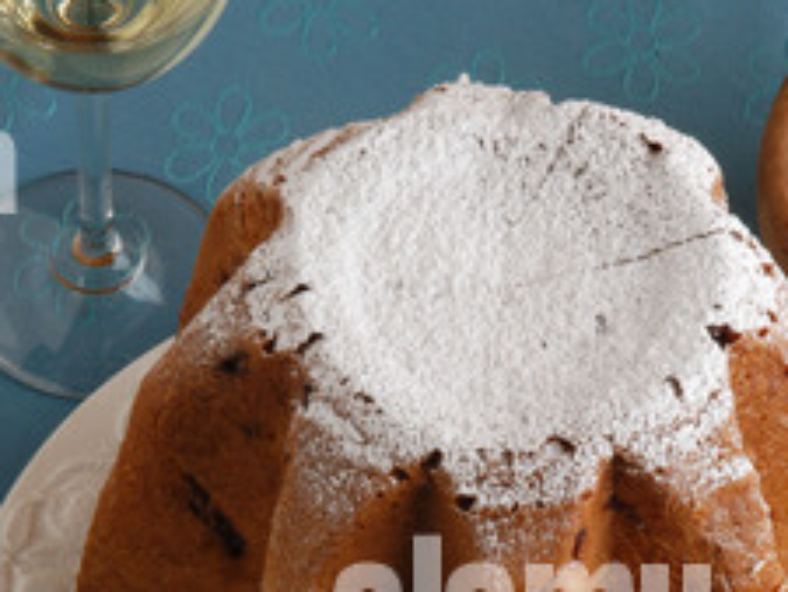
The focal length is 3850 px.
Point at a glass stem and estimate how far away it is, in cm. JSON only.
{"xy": [96, 183], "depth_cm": 109.9}
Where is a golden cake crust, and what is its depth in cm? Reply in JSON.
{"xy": [351, 481], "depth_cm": 91.9}
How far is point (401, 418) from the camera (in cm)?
91.6
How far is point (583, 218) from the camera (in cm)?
95.2
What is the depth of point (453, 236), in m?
0.94
